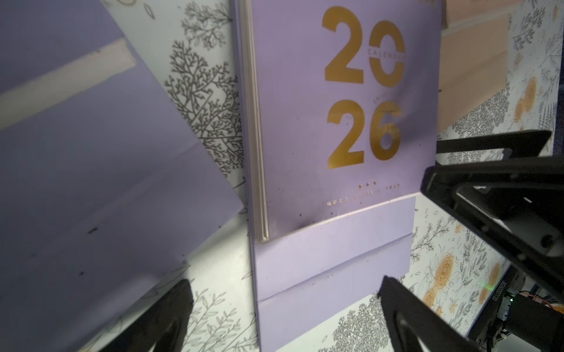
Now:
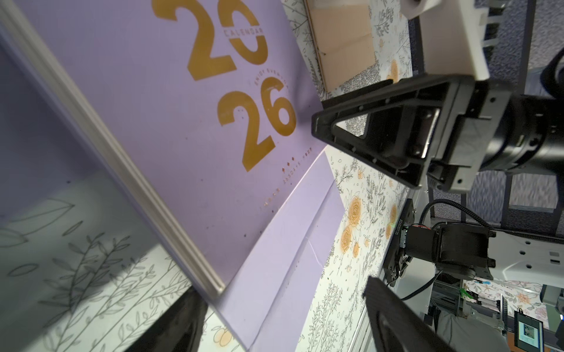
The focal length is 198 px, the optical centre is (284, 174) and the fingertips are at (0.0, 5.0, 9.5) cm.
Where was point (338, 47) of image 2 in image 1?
[460, 77]
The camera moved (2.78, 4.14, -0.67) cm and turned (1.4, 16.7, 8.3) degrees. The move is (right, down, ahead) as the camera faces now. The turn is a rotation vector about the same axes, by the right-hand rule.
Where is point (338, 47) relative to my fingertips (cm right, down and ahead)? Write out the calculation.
In image 1: (460, 77)
Lens distortion: small, but non-square pixels can throw off triangulation
Depth ~ 23.6 cm
Right of the camera ~ 6.4 cm
Down from the camera ~ -14.3 cm
Offset = (right, down, depth) - fingertips = (6.4, -14.3, 23.6) - (0.0, 5.0, 9.5) = (6.4, -19.3, 14.1) cm
Would the fingertips close on that exact spot? no
